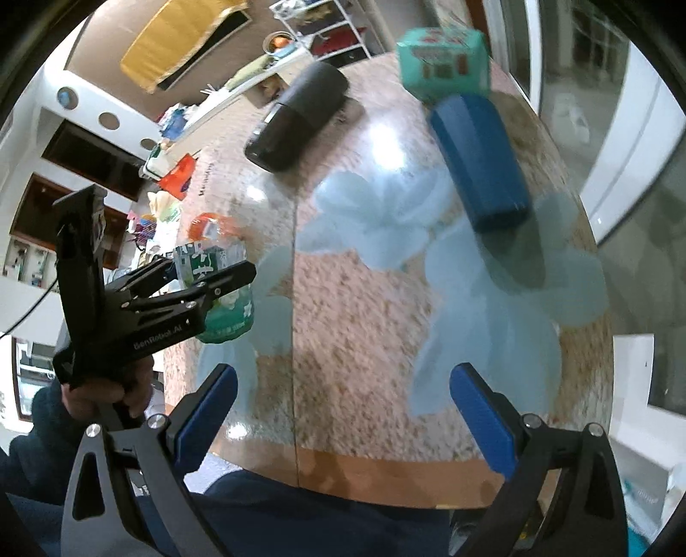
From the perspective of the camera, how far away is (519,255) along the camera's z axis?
196mm

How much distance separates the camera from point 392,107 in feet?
0.951

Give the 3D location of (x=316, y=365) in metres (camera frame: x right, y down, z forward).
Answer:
(-0.030, 0.076, 0.261)

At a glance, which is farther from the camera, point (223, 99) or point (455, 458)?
point (223, 99)

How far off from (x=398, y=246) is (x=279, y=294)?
146 millimetres

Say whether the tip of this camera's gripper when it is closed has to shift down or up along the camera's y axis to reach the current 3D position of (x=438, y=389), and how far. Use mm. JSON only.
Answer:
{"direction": "down", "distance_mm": 48}

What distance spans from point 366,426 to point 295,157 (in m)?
0.344

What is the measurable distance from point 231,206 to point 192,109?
2.117m

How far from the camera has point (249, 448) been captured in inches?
10.96

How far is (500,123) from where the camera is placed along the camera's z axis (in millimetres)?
165

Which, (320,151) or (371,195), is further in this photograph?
(320,151)

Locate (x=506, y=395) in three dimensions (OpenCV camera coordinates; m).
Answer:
(0.135, 0.087, 0.178)

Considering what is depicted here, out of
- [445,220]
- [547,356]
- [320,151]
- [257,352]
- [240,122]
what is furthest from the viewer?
[240,122]

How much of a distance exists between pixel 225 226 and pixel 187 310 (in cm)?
22.7

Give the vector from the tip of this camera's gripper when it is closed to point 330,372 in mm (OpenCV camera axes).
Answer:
(-16, 44, 123)

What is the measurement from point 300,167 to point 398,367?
28.5 centimetres

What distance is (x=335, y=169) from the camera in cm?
30.5

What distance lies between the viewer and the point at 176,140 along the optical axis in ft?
5.523

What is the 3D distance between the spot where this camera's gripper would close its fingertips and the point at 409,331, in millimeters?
114

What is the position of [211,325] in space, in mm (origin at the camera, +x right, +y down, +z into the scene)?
(-106, 28, 188)

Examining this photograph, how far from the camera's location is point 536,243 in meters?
0.190

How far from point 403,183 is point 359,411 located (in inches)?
9.32

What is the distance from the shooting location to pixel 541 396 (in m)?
0.163

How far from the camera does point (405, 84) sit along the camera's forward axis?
0.226 m

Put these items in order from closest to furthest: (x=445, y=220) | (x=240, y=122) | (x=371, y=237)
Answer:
(x=445, y=220)
(x=371, y=237)
(x=240, y=122)

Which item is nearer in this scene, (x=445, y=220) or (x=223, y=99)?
(x=445, y=220)

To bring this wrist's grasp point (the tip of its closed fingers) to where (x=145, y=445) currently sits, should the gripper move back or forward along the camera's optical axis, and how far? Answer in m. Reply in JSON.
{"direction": "back", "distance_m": 0.077}
